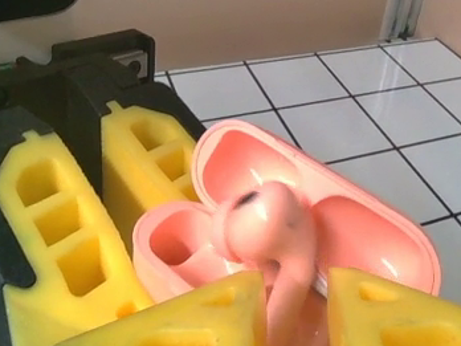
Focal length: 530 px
- If an object at the centre and the open case at <371, 237> were listed from right to left, would the open case at <371, 237> be listed after or before the centre object?
- Before.
- If the arm reached for the image centre instead of the open case at <371, 237>, which way would it need to shift to reach the open case at <371, 237>, right or left?
- Right.
